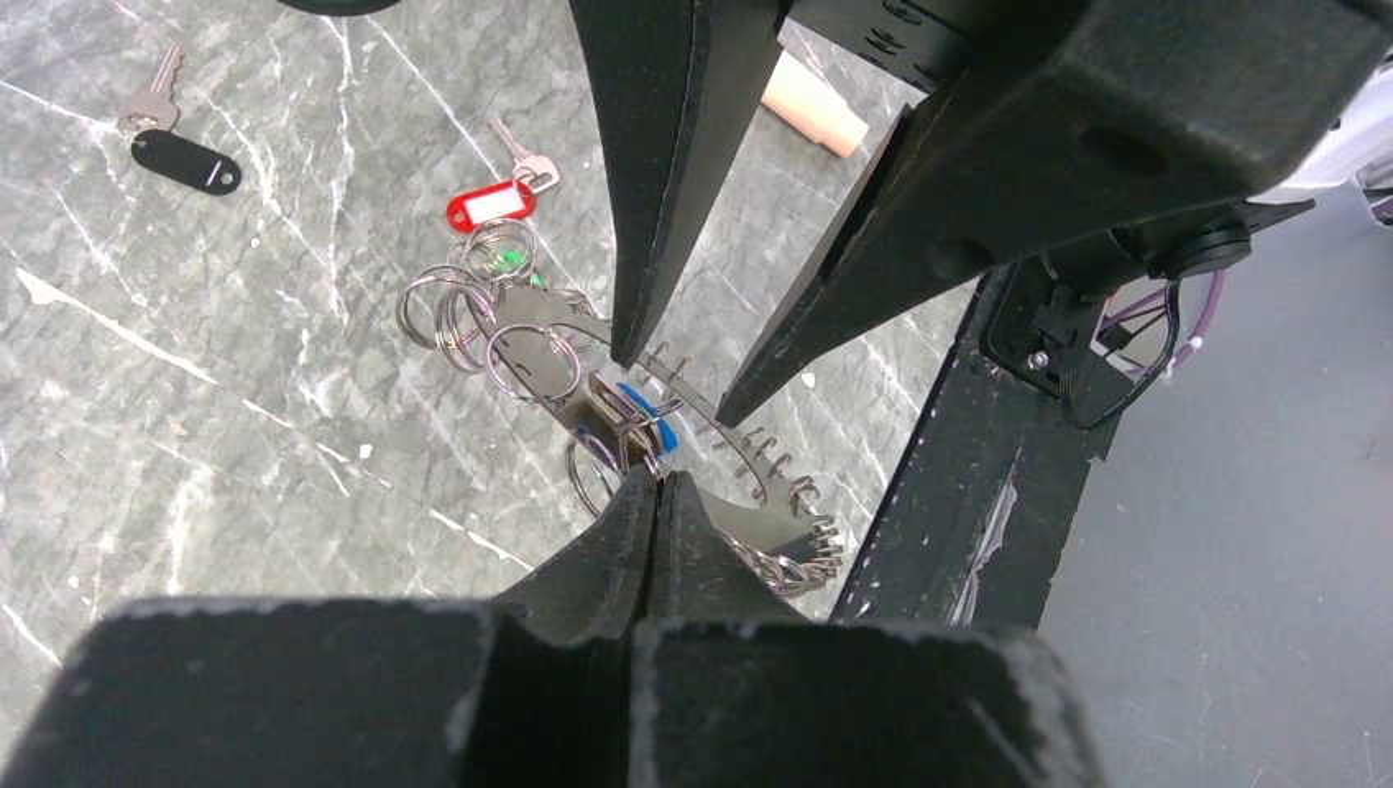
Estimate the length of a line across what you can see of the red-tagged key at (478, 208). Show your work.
Physical size ≈ 4.9 cm
Edge pixels: (447, 218), (533, 193)
Apparent size = √((533 - 447)² + (218 - 193)²) = 90 px
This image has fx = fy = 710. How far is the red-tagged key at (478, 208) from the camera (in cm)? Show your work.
Distance = focal length · physical size / apparent size = 710 · 4.9 / 90 = 38.7 cm
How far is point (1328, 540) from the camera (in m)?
0.498
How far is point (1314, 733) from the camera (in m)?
0.457
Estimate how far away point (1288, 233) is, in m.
0.563
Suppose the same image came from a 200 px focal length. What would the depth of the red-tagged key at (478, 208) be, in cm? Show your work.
Distance = focal length · physical size / apparent size = 200 · 4.9 / 90 = 10.9 cm
